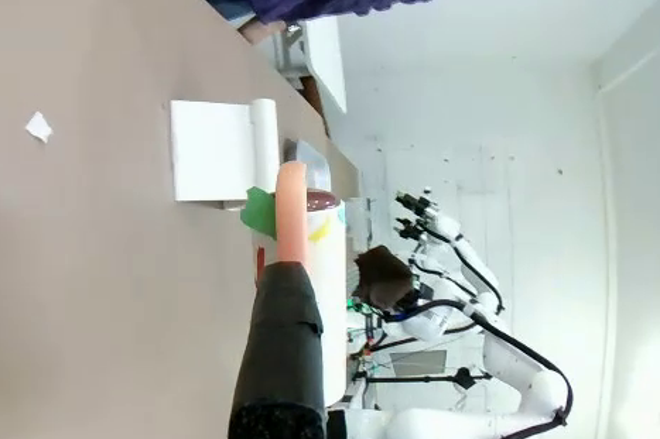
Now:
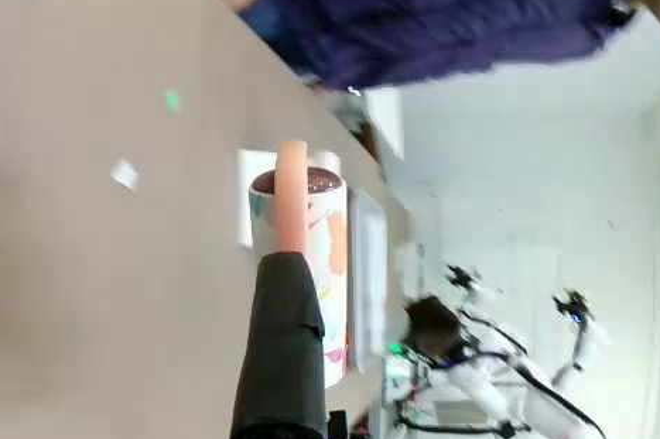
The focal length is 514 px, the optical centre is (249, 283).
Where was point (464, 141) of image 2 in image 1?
[407, 93]
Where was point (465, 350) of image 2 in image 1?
[418, 300]
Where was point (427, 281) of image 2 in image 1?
[376, 233]
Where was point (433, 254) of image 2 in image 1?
[380, 207]
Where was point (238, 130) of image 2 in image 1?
[166, 82]
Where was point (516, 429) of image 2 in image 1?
[476, 378]
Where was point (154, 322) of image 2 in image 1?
[85, 289]
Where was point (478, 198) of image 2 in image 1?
[423, 148]
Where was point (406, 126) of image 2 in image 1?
[348, 79]
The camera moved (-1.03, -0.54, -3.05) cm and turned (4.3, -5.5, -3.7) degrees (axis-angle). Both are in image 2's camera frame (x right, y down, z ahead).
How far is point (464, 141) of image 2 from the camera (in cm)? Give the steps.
Match in image 1: (407, 93)
Lens distortion: too large to triangulate
Depth by eye ≈ 377.7 cm
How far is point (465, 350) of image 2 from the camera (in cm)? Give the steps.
Match in image 1: (418, 300)
Lens distortion: too large to triangulate
Depth by eye ≈ 119.2 cm
